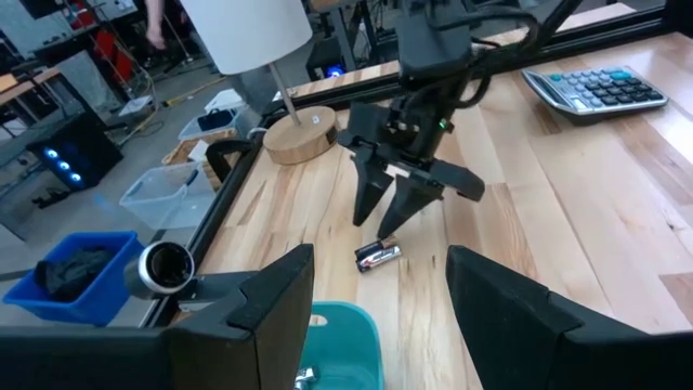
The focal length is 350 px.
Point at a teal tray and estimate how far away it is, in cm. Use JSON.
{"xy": [342, 341], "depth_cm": 28.5}
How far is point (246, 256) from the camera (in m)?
0.461
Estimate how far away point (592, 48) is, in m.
0.590
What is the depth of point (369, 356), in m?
0.280
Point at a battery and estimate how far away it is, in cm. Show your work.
Position in the image: (379, 258)
Edge pixels: (357, 267), (400, 249)
Span in pixels = √((400 - 357)² + (267 - 249)²) = 47 px
True span ≈ 5.0 cm
Distance = focal length · true span / span in pixels = 350 · 5.0 / 47 = 37.2 cm
